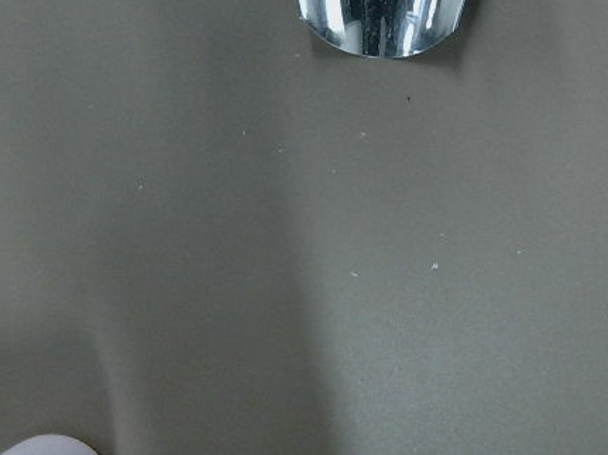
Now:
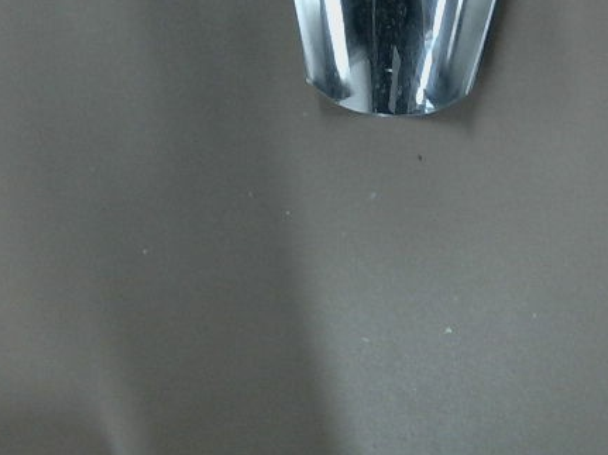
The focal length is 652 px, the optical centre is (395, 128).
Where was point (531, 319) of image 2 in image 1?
[515, 256]
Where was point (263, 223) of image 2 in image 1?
[256, 161]
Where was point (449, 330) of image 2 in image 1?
[436, 266]
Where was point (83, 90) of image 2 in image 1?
[85, 31]
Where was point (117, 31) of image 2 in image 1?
out of view
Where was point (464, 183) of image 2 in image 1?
[451, 124]
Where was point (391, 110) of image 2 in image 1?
[381, 51]
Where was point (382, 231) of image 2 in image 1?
[372, 170]
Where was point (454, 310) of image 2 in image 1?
[441, 247]
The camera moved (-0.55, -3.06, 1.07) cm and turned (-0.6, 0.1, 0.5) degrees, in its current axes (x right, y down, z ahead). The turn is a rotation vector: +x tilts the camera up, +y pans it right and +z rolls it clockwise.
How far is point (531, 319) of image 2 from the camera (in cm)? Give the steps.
In image 1: (515, 256)
Lens distortion: small
With the camera's turn undone = (515, 256) rotated by (0.6, -0.1, -0.5) degrees = (515, 248)
Parallax in y = 248 - 319 = -71 px
Pixels from centre = 248 - 128 = 120 px
Depth = (focal length * move down - pixels from centre * move ahead) / parallax = (652 * (-3.06) - 120 * 1.07) / (-71) = (-1995.12 - 128.4) / (-71) = -2123.52 / (-71) = 29.9 cm
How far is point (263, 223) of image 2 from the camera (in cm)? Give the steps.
In image 1: (256, 161)
Lens distortion: small
With the camera's turn undone = (256, 161) rotated by (0.6, -0.1, -0.5) degrees = (255, 155)
Parallax in y = 155 - 223 = -68 px
Pixels from centre = 155 - 128 = 27 px
Depth = (focal length * move down - pixels from centre * move ahead) / parallax = (652 * (-3.06) - 27 * 1.07) / (-68) = (-1995.12 - 28.89) / (-68) = -2024.01 / (-68) = 29.8 cm
